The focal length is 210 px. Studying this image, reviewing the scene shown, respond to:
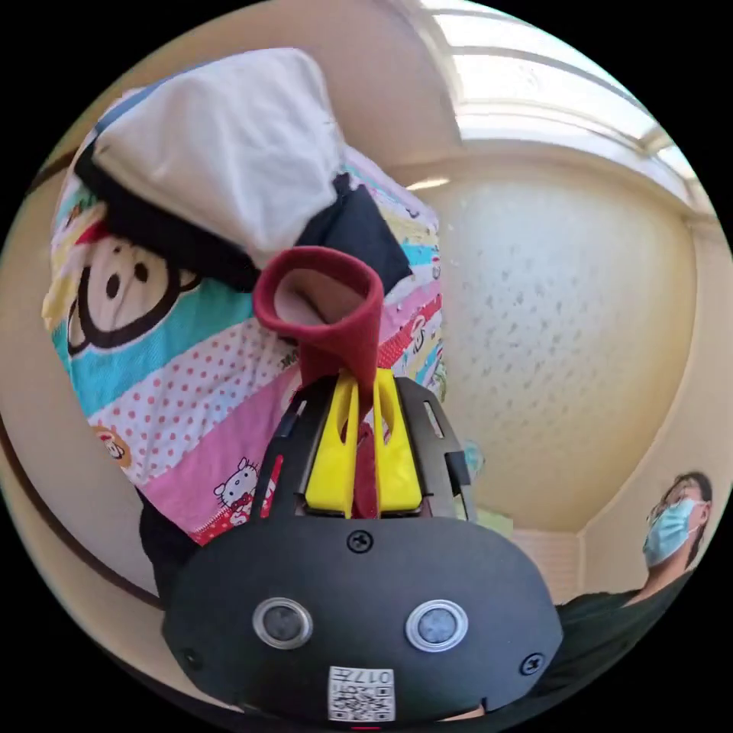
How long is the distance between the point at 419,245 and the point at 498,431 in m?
1.619

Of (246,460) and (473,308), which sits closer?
(246,460)

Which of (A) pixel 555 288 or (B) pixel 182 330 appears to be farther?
(A) pixel 555 288

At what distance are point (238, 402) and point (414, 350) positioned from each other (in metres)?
0.850

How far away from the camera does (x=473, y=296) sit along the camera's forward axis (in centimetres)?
131.5

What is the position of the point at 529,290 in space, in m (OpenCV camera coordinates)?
(1.047, -0.552, 1.115)

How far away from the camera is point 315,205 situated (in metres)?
0.160

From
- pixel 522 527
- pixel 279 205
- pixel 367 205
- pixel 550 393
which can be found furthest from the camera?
pixel 522 527

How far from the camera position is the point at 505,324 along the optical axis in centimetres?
129.2

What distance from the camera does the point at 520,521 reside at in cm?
199.3

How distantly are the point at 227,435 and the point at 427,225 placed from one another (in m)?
1.261

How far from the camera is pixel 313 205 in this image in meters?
0.158

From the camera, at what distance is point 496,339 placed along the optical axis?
1.366 meters

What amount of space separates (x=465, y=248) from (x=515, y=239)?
0.342 meters

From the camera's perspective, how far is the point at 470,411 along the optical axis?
171.8 cm

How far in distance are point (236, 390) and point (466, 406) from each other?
5.801 ft

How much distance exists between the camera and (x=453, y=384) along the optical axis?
1.681m

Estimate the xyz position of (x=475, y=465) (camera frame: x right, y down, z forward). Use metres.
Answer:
(0.870, 0.748, 1.559)

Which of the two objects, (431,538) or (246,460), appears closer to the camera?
(431,538)

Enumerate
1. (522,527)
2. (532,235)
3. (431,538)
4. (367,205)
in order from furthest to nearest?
(522,527)
(532,235)
(367,205)
(431,538)

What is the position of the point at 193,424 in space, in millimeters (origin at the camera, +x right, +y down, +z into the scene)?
(-252, 72, 239)

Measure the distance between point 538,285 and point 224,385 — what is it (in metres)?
1.650

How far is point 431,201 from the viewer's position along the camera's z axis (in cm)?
111.5
